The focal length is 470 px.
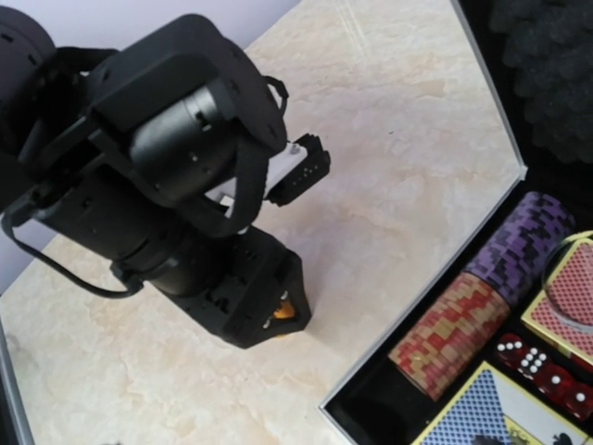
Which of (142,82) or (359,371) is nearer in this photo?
(142,82)

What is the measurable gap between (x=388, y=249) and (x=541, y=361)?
14.4cm

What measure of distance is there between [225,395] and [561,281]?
24.4 cm

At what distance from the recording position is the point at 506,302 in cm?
25.2

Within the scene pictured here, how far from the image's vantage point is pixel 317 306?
0.353m

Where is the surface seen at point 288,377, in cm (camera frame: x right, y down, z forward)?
(-0.2, 11.0, 32.6)

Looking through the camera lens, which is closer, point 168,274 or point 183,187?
point 183,187

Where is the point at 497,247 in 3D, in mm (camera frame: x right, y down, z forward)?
(120, 14, 265)

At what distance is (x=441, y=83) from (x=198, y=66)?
0.329m

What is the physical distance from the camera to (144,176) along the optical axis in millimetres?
194

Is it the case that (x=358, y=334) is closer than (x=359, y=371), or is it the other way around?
(x=359, y=371)

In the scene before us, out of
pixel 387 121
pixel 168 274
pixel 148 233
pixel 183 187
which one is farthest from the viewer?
pixel 387 121

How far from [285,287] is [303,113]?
0.893ft

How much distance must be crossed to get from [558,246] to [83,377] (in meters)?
0.416

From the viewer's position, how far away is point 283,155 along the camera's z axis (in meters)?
0.296

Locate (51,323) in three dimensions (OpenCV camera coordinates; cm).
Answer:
(-27.4, 11.4, 49.7)

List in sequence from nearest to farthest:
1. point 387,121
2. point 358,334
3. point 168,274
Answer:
point 168,274, point 358,334, point 387,121

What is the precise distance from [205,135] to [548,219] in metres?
0.205

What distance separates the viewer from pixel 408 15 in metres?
0.535

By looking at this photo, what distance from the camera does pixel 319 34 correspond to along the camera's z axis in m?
0.598

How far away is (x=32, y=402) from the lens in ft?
1.422

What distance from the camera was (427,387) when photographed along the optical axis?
0.242 m

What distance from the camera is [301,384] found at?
0.319m
